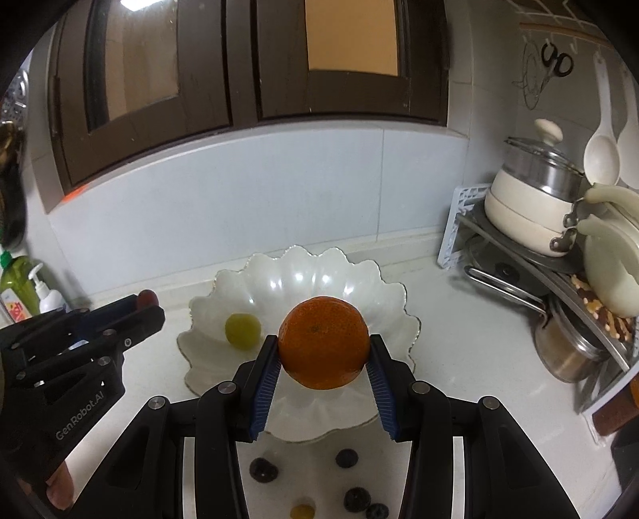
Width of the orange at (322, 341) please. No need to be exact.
4 centimetres.
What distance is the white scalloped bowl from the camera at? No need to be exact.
37 centimetres.
